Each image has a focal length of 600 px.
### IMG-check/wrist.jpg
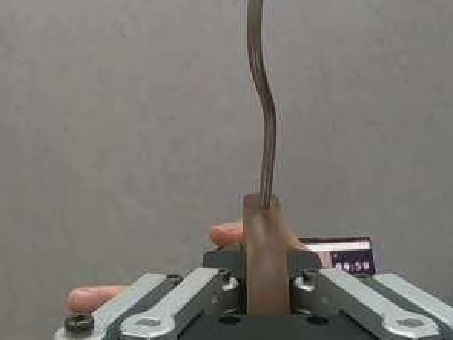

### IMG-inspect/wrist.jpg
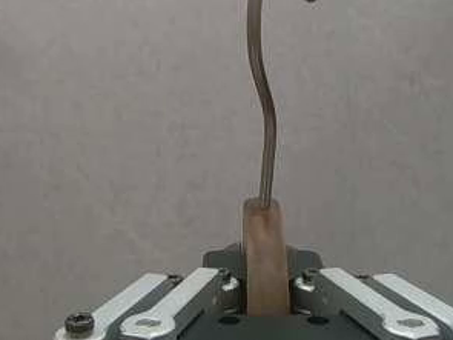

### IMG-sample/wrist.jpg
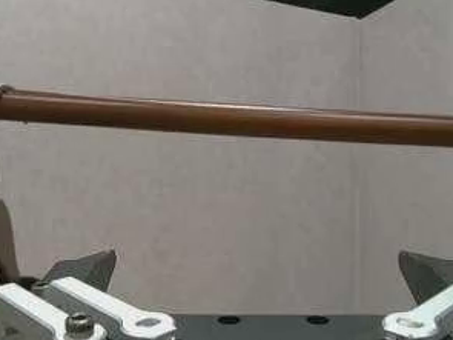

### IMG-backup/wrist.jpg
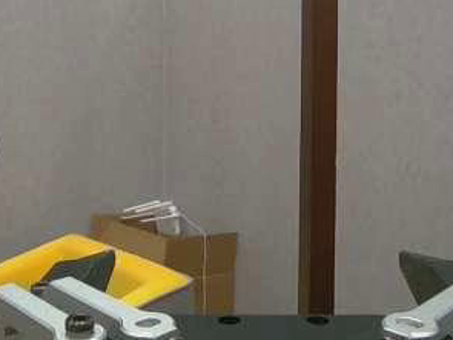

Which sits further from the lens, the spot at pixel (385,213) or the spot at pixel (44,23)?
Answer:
the spot at pixel (44,23)
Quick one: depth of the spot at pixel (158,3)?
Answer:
2.57 m
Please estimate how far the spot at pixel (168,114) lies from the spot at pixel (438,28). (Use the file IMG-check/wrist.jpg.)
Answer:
0.79 m
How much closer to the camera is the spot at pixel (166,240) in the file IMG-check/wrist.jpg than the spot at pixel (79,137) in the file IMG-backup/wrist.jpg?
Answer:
0.82 m
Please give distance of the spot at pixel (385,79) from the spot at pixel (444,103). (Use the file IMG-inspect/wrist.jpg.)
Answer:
0.17 m
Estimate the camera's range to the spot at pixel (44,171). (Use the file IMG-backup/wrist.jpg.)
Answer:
2.35 m
